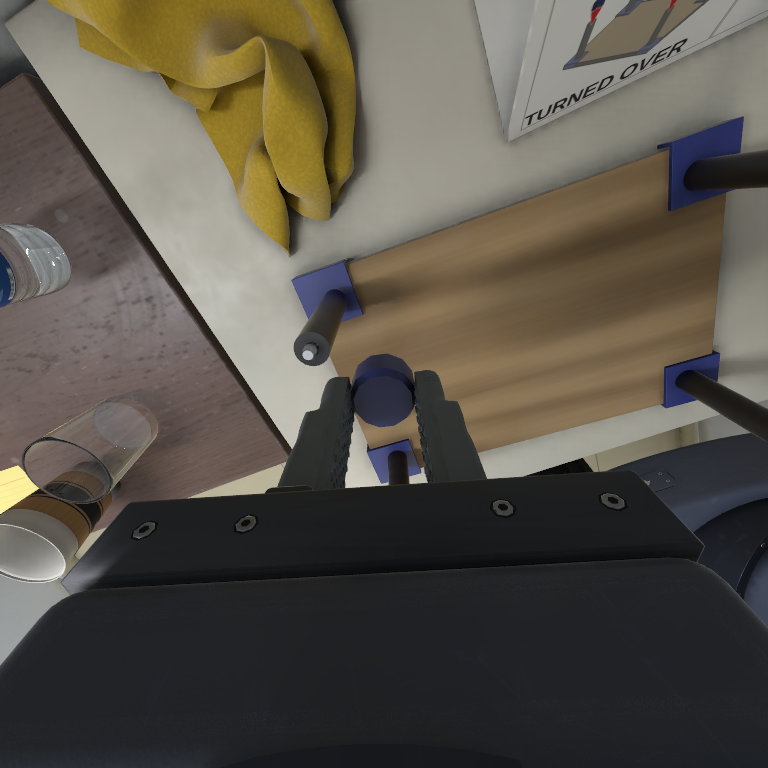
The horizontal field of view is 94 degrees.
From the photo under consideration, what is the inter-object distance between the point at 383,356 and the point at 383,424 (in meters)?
0.031

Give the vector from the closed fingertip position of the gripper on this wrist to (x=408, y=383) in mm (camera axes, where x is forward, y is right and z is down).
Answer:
(-12, 11, -4)

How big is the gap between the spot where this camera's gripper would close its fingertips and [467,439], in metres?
0.062

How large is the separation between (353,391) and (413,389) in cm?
2.6

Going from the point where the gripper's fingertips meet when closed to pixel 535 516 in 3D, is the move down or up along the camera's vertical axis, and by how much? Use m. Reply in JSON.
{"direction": "down", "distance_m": 0.021}

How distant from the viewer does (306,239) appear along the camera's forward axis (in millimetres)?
315

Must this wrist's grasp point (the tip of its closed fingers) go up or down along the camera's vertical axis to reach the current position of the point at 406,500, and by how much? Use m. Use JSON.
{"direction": "down", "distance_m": 0.020}

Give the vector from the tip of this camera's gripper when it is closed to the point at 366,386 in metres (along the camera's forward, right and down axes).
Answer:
(-0.014, -0.007, -0.003)

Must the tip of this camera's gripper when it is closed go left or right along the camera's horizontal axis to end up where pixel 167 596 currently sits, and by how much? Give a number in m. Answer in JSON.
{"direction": "left", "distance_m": 0.035}

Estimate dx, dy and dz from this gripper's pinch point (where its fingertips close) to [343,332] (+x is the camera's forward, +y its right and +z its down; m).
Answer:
(0.173, -0.038, -0.053)

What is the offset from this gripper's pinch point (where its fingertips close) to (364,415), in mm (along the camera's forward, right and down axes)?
(-7, -8, 10)

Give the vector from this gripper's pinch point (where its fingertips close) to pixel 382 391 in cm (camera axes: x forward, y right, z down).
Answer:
(-1.3, 0.0, -0.1)

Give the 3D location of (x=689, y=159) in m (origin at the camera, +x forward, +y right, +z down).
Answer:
(0.272, 0.236, -0.173)

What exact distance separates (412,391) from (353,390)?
2.6cm

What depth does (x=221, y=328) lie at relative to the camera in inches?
13.83

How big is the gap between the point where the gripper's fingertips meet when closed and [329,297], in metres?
0.150

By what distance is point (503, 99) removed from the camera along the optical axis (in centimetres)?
26.9

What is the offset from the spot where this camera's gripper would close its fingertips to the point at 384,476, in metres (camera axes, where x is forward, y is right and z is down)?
(0.248, 0.001, 0.104)

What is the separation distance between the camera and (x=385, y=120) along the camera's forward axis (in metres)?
0.277

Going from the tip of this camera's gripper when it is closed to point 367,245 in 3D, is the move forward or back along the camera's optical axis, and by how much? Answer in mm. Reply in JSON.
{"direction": "forward", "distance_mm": 154}
